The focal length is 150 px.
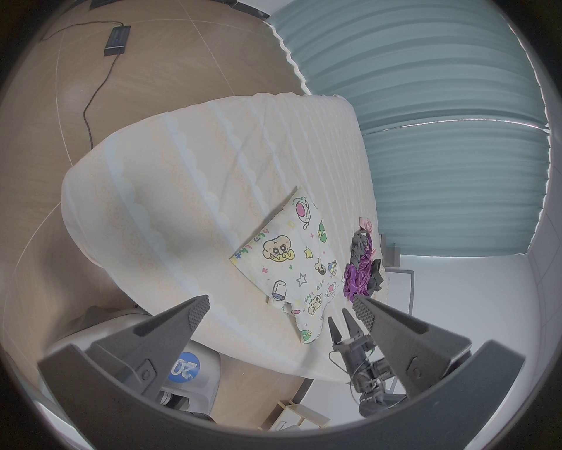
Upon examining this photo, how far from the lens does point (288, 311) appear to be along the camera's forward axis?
0.865 ft

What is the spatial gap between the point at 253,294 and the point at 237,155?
20.6 centimetres

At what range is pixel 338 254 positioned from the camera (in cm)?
49.2

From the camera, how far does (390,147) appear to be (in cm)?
117.4

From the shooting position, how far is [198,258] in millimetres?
156

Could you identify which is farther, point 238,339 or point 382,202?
point 382,202

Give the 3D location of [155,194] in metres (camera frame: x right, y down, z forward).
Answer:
(-0.125, -0.031, 0.124)

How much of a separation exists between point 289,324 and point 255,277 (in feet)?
0.541

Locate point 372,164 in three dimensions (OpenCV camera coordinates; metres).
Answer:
(0.971, -0.648, 1.391)

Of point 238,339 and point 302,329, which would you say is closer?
point 238,339

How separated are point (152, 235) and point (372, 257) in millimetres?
865

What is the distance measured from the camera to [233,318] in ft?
0.609

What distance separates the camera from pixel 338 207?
1.621 ft

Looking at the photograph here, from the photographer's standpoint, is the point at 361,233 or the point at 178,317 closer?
the point at 178,317

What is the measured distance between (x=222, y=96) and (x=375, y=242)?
1.584 meters

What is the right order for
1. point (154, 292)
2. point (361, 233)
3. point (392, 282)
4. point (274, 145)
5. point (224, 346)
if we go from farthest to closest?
point (392, 282) → point (361, 233) → point (274, 145) → point (224, 346) → point (154, 292)

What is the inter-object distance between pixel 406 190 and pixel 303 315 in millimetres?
1796

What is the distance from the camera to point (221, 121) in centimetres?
18.3

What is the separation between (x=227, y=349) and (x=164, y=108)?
77.3cm

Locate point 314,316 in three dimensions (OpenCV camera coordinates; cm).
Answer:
(6.8, 18.5, 27.7)

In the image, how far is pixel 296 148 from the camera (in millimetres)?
316

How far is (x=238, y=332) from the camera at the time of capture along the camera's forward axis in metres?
0.191

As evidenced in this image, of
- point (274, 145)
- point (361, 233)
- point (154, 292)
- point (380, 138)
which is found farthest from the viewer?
point (380, 138)
